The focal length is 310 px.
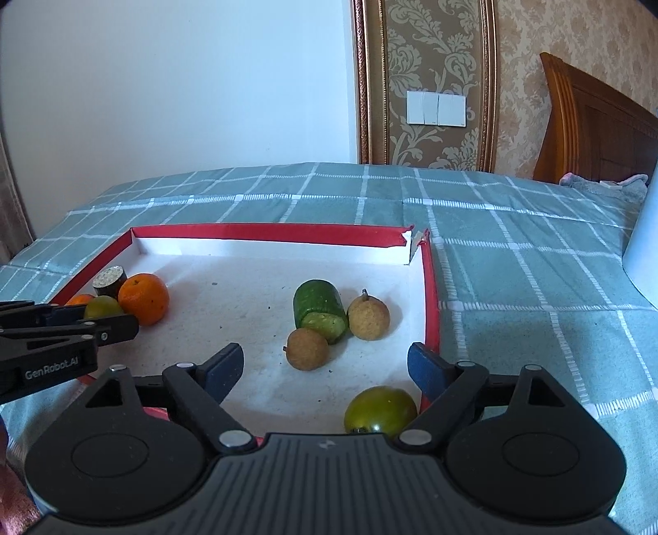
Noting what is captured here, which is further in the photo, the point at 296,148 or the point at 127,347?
the point at 296,148

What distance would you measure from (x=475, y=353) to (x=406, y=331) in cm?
5.1

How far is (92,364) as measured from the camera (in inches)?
4.53

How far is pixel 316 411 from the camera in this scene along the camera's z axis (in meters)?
0.161

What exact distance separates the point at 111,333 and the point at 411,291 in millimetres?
213

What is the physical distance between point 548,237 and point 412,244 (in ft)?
0.684

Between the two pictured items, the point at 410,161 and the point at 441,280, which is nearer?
the point at 441,280

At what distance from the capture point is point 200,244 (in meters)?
0.297

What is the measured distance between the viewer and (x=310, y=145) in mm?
788

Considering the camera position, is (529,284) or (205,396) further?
(529,284)

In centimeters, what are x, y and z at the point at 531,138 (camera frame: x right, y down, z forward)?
(67.8, -44.9, 77.7)

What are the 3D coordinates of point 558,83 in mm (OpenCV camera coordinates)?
(710, -584, 598)

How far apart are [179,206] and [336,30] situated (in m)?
0.611

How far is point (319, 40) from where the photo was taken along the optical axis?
628mm

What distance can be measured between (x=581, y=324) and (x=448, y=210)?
0.729ft

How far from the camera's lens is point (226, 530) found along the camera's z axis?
32 mm

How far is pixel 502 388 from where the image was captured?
7.9cm

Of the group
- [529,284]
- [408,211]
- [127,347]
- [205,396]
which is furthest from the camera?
[408,211]

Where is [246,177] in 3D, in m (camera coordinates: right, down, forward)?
(-0.142, -0.175, 0.521)

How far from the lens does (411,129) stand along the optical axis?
70.6 centimetres

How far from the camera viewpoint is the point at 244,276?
266 mm

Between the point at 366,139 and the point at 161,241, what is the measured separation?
0.570m

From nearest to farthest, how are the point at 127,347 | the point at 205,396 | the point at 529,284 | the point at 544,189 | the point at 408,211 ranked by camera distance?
the point at 205,396
the point at 127,347
the point at 529,284
the point at 408,211
the point at 544,189
